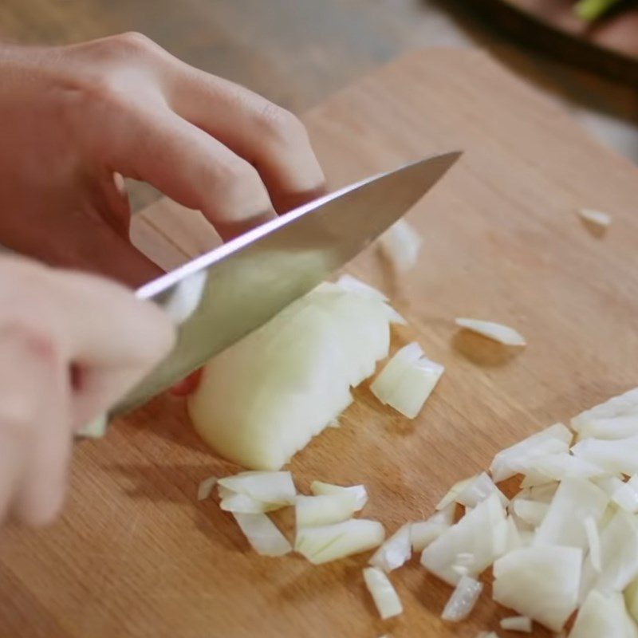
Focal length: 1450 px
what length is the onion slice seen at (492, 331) About 2.9 cm
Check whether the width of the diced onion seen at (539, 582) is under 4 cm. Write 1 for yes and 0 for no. 1
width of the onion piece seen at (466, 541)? About 1.9 cm
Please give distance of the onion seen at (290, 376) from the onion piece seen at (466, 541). About 8.8 cm
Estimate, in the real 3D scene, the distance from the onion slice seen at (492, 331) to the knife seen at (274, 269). About 11.2 cm
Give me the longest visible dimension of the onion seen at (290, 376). About 8.3 cm
